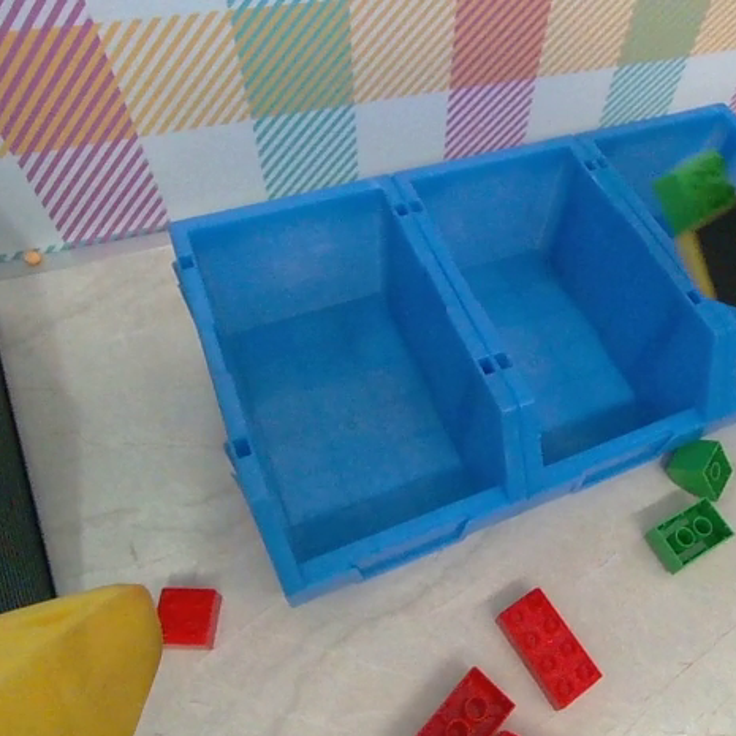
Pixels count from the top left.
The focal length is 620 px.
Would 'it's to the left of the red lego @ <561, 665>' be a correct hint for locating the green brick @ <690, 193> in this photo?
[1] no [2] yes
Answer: 1
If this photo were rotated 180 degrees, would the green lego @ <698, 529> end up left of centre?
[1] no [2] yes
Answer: 2
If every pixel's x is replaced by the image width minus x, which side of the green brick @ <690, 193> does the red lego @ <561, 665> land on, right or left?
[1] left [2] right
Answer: 2
